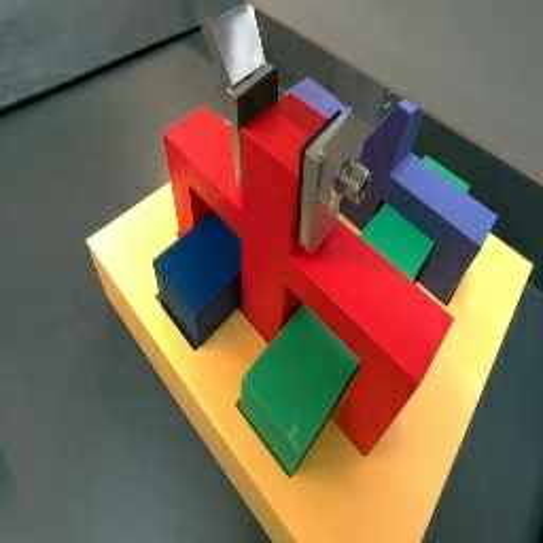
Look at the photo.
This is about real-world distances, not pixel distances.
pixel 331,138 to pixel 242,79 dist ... 1.6 inches.
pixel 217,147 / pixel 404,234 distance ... 4.8 inches.
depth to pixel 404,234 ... 8.3 inches.
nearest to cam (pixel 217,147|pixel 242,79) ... Pixel 242,79.
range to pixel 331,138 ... 4.3 inches.
